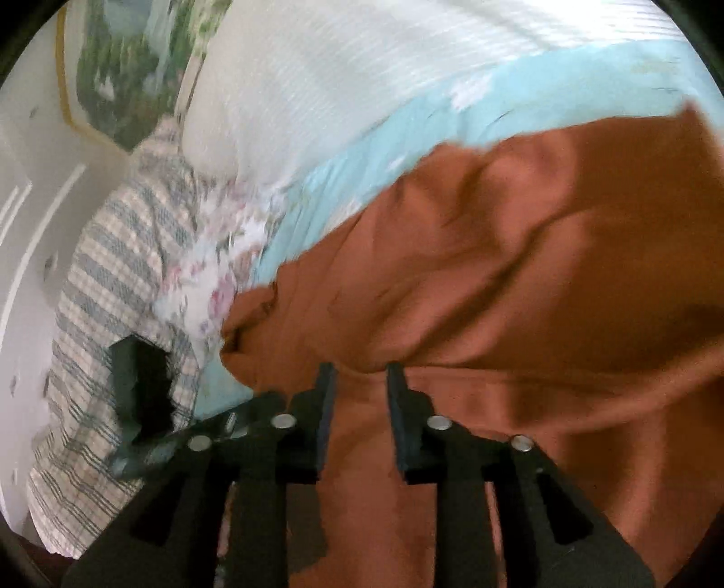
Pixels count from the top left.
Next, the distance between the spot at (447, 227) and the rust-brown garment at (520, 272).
roughly 81 mm

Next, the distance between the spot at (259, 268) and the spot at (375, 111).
roughly 385 mm

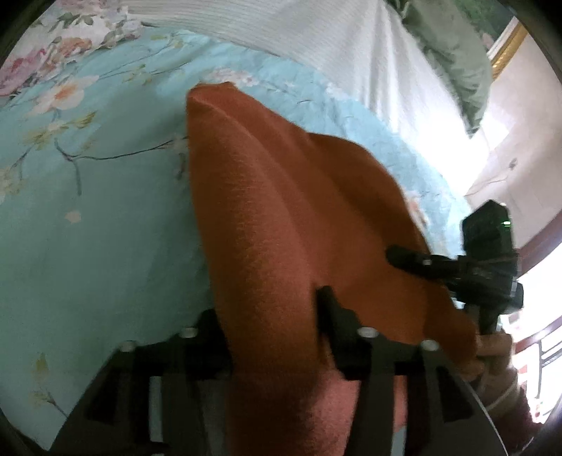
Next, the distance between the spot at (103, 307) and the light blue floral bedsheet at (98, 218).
roughly 59 mm

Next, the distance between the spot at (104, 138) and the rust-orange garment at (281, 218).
roughly 170 mm

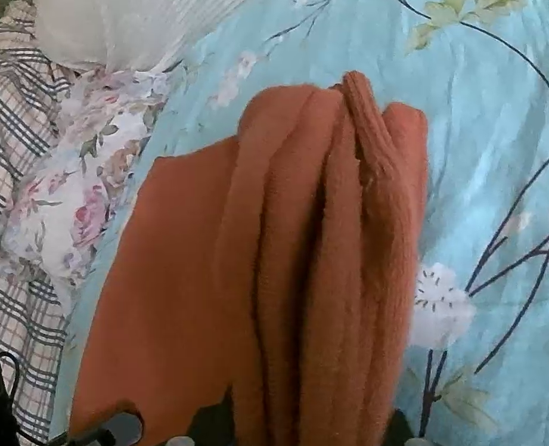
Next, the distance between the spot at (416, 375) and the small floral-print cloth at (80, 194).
roughly 605 mm

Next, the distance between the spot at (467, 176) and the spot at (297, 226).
roughly 74 mm

